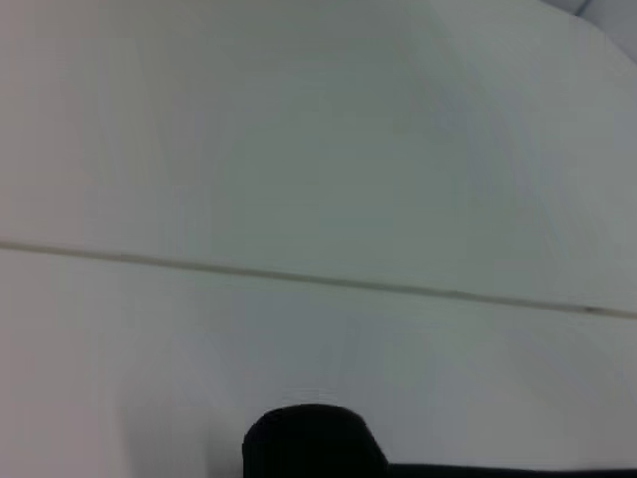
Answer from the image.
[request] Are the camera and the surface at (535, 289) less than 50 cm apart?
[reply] Yes.
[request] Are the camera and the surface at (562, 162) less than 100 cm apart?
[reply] Yes.
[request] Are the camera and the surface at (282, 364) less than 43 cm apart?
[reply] Yes.
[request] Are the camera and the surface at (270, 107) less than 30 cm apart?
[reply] No.
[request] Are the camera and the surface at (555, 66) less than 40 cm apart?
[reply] No.
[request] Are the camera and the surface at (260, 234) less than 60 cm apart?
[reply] Yes.
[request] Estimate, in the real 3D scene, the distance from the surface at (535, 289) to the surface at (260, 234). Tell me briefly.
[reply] Just about 17.7 cm.
